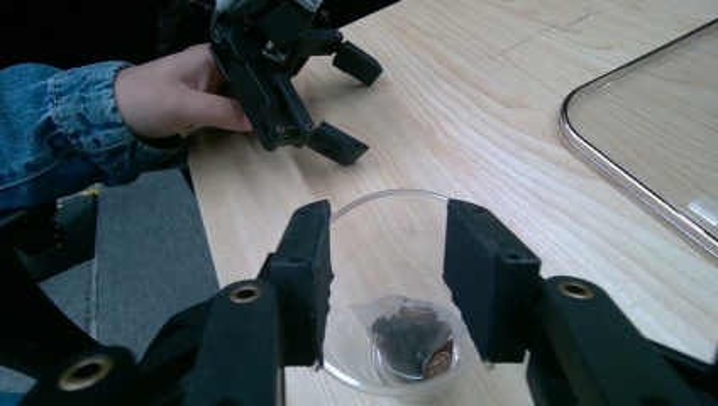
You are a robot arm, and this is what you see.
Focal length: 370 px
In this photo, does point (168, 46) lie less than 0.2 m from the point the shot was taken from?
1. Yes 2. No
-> 2. No
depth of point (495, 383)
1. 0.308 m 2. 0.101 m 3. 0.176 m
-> 3. 0.176 m
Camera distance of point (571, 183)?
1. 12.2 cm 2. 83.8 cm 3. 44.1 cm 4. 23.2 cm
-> 4. 23.2 cm
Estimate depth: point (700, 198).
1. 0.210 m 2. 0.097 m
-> 1. 0.210 m
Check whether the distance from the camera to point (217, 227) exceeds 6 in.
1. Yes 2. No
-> 1. Yes
